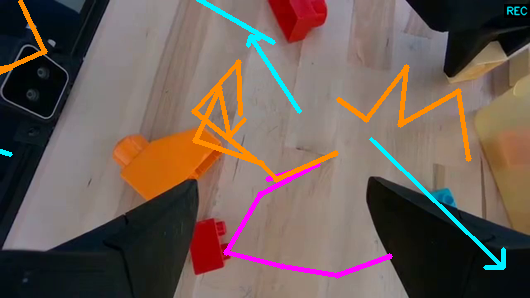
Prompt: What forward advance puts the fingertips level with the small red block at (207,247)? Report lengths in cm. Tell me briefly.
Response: 4.6 cm ahead.

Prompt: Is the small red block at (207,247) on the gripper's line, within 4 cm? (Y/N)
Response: N

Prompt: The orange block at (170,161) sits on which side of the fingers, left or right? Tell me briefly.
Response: Pretty sure it's left.

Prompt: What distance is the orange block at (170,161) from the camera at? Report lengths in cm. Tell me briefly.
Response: About 18.7 cm.

